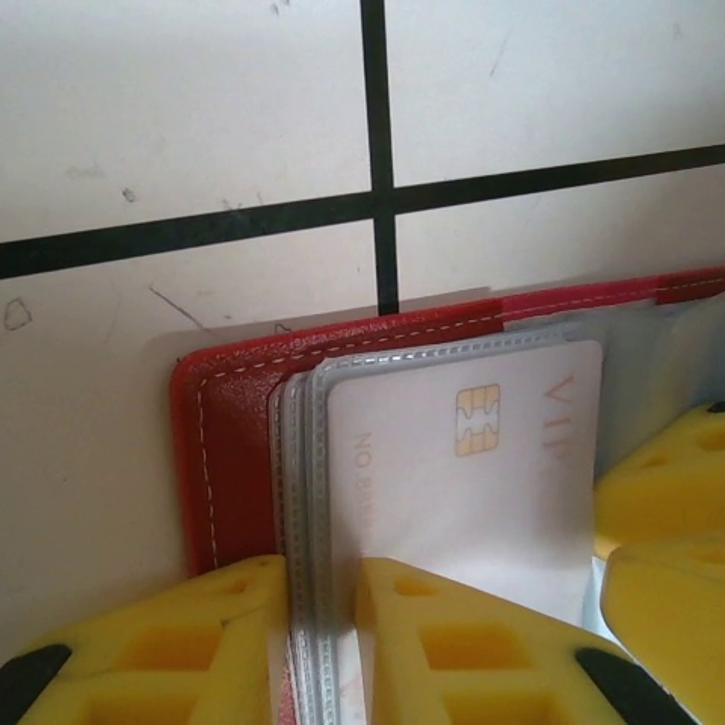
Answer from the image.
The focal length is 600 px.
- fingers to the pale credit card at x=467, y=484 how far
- Distance is 29 mm.
